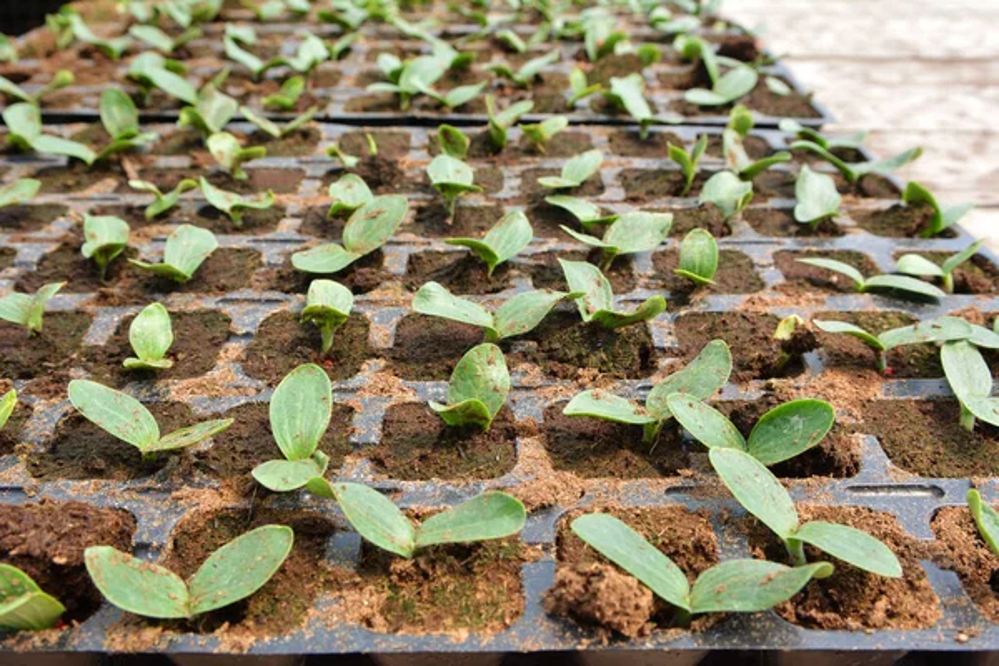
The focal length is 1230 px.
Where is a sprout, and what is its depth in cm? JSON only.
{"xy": [202, 586], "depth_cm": 31.7}
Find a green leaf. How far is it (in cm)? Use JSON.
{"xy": [635, 556], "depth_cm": 31.8}
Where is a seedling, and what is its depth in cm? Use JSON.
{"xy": [708, 583], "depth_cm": 31.5}
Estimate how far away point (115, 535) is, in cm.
33.8
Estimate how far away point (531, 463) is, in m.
0.370
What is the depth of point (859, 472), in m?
0.366
